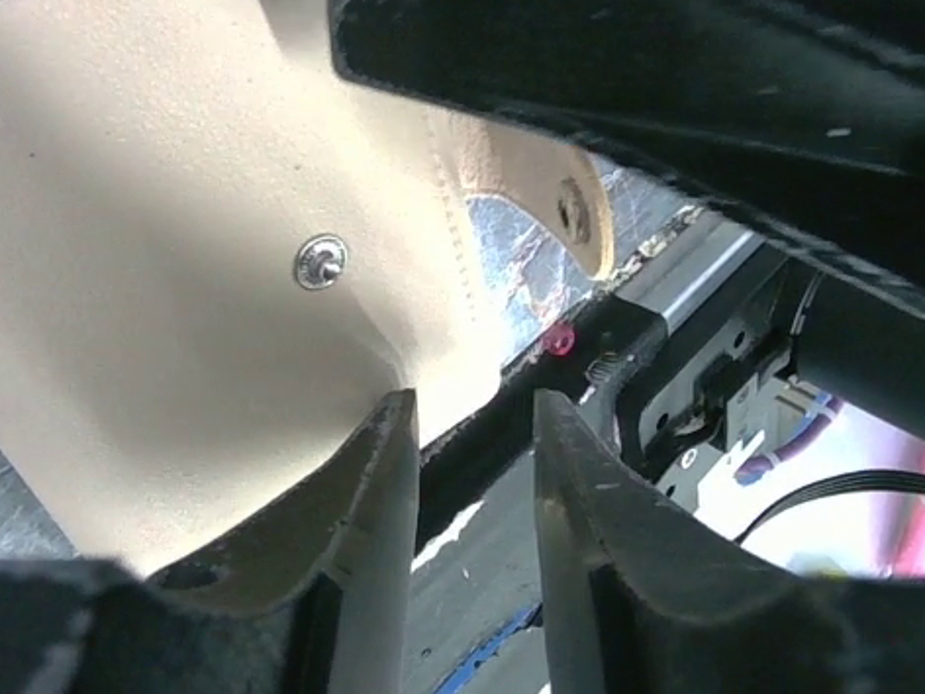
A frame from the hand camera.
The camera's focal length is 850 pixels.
If the gripper were to line up with the tan holder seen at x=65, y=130, would it shift left or right? Use a full sentence.
In the photo, the tan holder is found to the left of the gripper.
